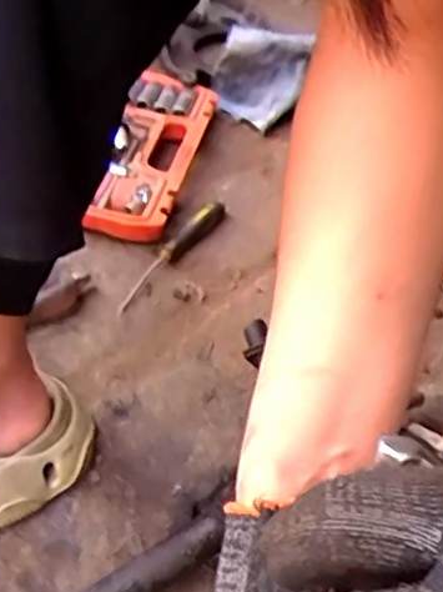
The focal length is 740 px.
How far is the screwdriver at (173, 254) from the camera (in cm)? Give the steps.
Edge pixels: (118, 308), (225, 208)
Real size across the view ≈ 12.6 cm
Size in the image = √((225 - 118)² + (308 - 208)²) = 146 px
Distance from the camera = focal length × real size / size in the image = 740 × 12.6 / 146 = 63.9 cm
